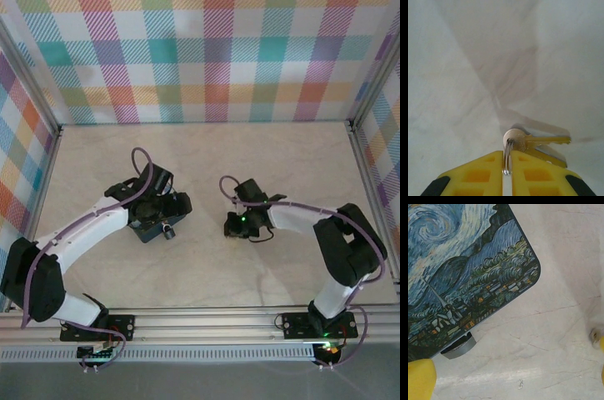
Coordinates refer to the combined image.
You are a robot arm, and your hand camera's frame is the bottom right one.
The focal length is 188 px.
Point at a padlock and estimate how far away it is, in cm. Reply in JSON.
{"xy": [458, 348], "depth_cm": 17.1}
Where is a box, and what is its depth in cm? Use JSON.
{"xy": [439, 254], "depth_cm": 11.6}
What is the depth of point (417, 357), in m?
0.117
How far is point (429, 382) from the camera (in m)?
0.088
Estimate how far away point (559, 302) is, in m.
0.238
